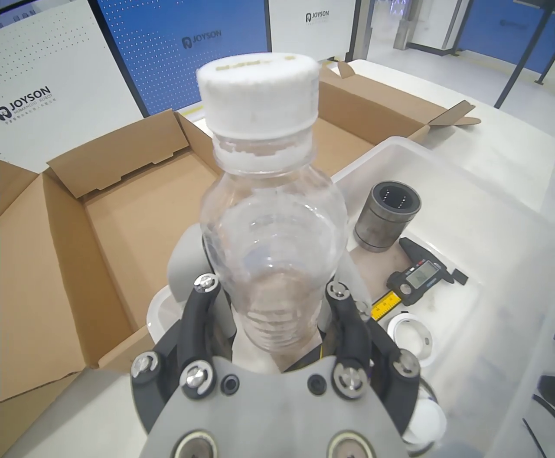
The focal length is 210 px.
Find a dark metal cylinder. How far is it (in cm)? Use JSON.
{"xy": [387, 215], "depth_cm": 20.5}
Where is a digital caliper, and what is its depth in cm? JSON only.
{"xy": [419, 280], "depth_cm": 21.7}
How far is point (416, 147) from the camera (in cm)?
21.9
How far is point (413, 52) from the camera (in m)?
3.028
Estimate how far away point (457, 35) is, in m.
2.760
